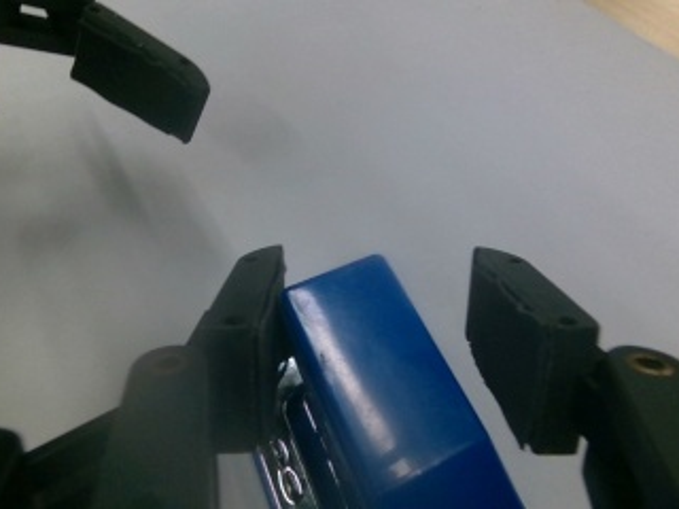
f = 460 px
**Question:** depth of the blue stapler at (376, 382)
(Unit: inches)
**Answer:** It's roughly 3.2 inches from the lens.

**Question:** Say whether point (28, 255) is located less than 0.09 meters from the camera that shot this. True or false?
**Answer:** false

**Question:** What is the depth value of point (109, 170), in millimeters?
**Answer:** Point (109, 170) sits about 190 millimeters away.

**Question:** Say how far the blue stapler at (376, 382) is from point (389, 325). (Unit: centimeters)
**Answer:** 1.1 centimeters or so.

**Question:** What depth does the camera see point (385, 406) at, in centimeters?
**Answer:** It's about 8.0 centimeters away.

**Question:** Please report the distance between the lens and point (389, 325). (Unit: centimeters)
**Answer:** It's roughly 8.8 centimeters from the lens.

